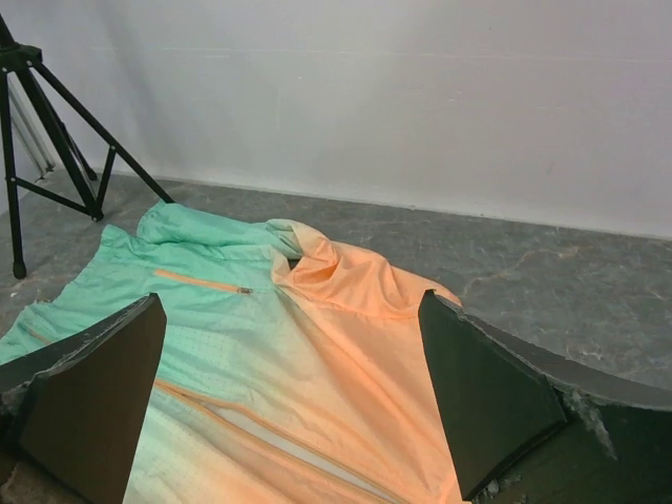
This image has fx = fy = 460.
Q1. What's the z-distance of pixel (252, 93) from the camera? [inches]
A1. 28 inches

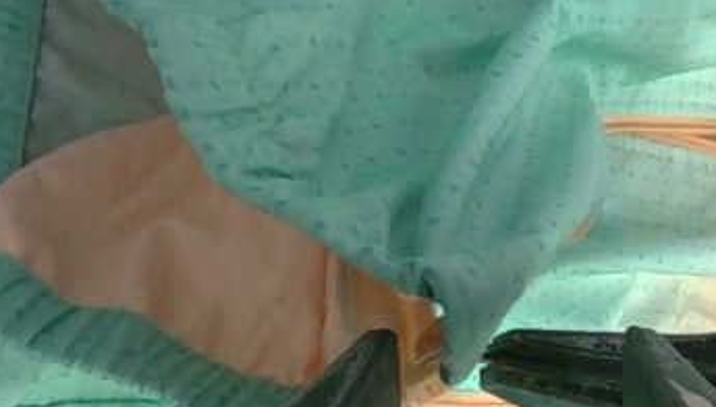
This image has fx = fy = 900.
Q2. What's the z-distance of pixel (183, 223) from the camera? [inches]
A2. 9 inches

